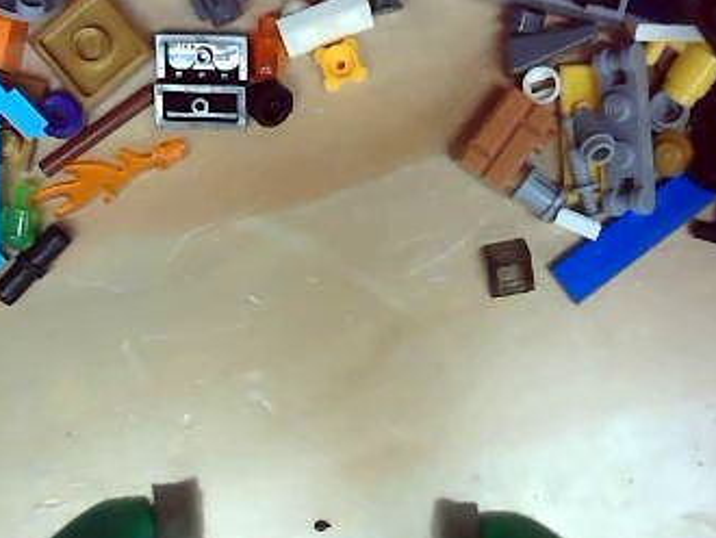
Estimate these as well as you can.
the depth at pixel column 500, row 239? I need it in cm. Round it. 17 cm.
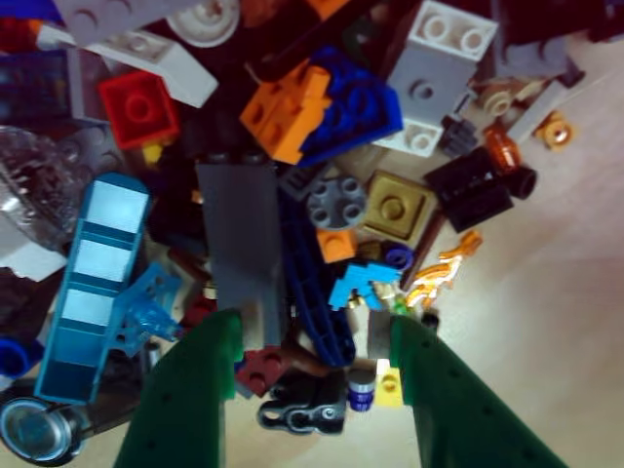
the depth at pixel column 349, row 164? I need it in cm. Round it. 14 cm.
